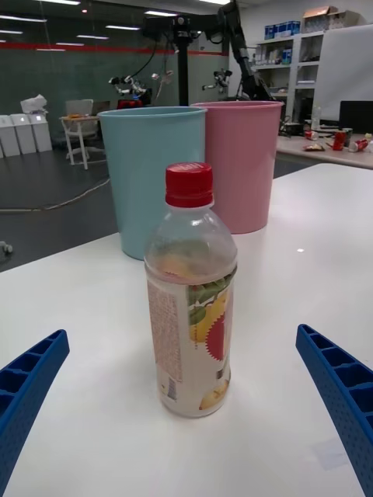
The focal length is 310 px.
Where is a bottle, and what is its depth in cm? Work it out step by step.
Pixel: (190, 311)
Edges: (148, 290), (232, 290)
Size in pixels = 232 − 148 = 84 px
Actual size ≈ 6.2 cm
Distance from the camera = focal length × actual size / size in pixels = 310 × 6.2 / 84 = 22.9 cm
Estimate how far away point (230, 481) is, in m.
0.218
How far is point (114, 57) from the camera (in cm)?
670.0
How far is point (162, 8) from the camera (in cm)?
666.0
